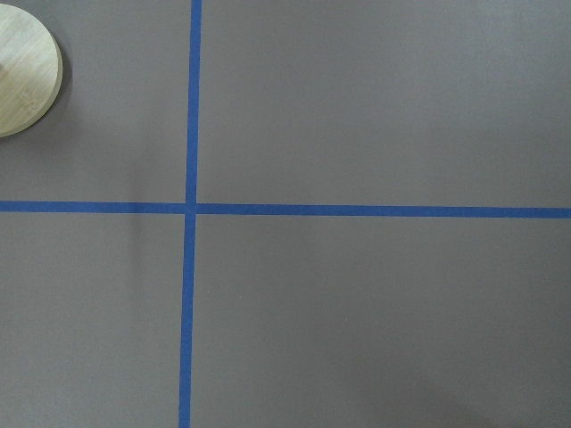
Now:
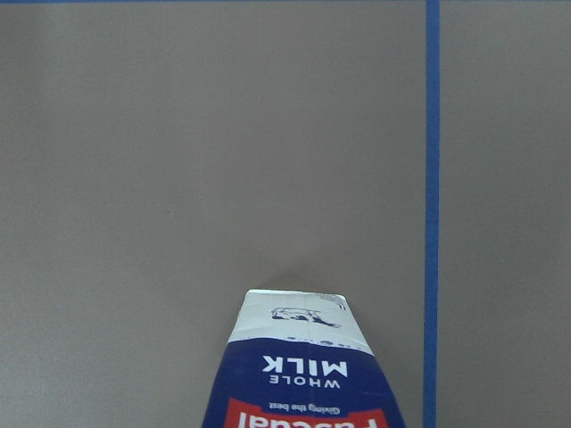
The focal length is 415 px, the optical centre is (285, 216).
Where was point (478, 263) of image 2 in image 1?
out of view
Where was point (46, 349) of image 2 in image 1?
out of view
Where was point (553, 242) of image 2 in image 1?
out of view
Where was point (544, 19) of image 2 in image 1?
out of view
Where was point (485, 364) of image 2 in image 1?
out of view
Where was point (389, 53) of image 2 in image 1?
out of view
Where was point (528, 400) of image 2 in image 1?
out of view
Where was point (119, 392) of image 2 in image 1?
out of view
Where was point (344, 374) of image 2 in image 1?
out of view
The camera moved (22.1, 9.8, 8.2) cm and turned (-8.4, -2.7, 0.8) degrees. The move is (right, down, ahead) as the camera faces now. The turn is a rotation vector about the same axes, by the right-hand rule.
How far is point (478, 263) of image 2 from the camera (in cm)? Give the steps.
Match in image 1: out of view, so can't triangulate
Estimated depth ≈ 31.2 cm
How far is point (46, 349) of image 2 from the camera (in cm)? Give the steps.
Match in image 1: out of view, so can't triangulate
Estimated depth ≈ 31.6 cm
